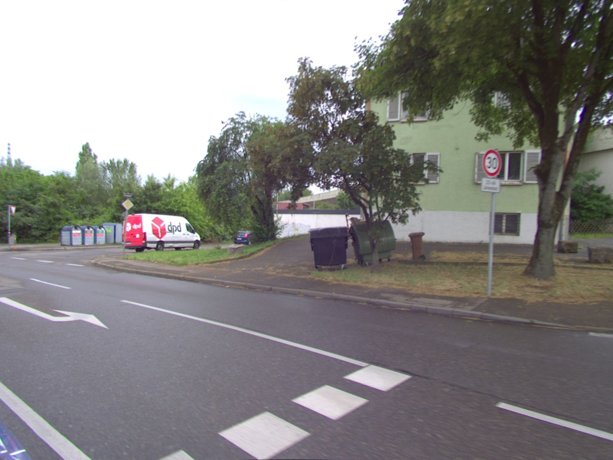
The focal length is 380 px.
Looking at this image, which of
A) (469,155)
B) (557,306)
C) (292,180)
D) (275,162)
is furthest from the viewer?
(469,155)

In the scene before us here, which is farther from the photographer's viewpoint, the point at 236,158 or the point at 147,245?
the point at 147,245

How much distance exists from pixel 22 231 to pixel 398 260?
39.4m

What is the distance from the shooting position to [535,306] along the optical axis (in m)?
7.61

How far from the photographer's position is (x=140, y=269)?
605 inches

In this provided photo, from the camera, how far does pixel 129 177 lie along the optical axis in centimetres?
4563

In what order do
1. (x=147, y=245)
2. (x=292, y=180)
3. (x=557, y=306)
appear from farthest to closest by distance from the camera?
(x=147, y=245)
(x=292, y=180)
(x=557, y=306)

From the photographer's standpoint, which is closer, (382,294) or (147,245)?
(382,294)

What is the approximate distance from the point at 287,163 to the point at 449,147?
10.3 meters

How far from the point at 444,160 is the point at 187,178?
59.2 m

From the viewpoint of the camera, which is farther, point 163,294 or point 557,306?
point 163,294

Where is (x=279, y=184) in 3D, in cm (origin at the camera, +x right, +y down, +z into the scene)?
(-79, -128, 1093)

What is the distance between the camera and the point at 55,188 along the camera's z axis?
3654 cm

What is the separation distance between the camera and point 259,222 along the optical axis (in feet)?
70.1

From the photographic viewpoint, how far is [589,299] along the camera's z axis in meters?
8.00

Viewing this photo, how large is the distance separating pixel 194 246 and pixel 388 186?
67.6 ft

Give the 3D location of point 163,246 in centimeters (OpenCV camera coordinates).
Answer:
(-1012, 114, 2659)

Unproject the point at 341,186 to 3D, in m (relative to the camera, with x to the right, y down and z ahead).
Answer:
(1.30, -1.58, 14.21)

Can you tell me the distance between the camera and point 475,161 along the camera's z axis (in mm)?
17115

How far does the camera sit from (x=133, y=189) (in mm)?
42421

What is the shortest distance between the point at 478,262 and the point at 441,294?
11.4 feet

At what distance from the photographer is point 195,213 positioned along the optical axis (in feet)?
146

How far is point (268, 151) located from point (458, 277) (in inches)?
243
